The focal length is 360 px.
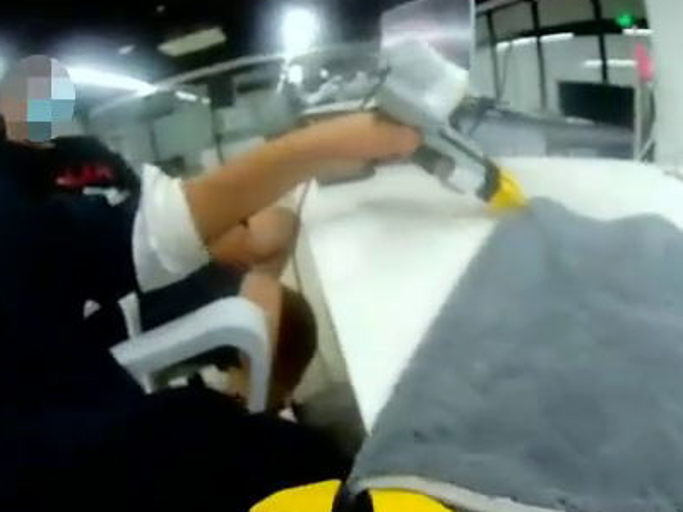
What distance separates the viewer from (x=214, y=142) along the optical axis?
13.607 feet

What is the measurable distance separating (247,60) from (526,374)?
476.4 centimetres

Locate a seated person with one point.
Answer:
[64, 235]

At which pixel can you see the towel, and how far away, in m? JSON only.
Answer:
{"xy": [644, 370], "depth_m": 0.119}

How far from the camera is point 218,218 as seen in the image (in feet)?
1.13

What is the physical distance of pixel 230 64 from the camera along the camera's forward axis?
3.93 metres

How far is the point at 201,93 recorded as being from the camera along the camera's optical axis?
4.01m

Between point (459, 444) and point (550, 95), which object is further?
point (550, 95)

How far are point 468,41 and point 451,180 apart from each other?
1.485 ft

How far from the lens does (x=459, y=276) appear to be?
24.0 cm

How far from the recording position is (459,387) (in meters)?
0.14

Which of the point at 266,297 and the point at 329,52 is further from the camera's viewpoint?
the point at 329,52

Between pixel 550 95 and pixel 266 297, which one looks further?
pixel 550 95

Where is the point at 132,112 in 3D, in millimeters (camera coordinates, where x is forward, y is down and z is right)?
(3789, -1926, -2573)

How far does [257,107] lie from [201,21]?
1380 millimetres

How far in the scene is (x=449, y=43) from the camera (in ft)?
2.05

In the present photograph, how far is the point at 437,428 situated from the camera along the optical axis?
124 mm

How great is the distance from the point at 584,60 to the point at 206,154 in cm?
452.0

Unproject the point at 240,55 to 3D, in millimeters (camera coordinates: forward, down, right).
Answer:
(3962, -2573, -1232)
